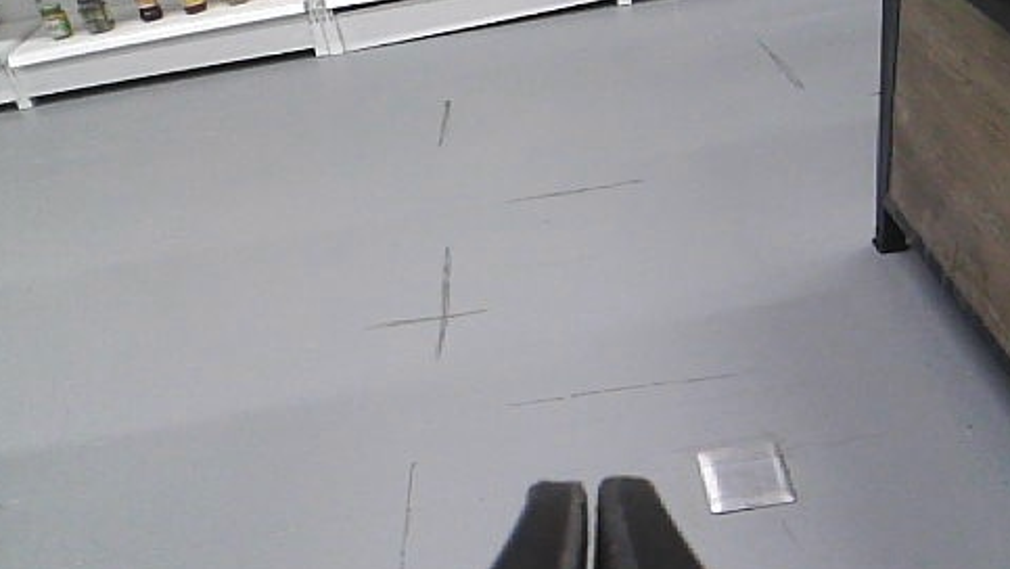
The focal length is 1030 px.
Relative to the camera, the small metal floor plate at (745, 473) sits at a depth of 143.4 centimetres.
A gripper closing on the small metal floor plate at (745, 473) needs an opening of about 11.8 centimetres.
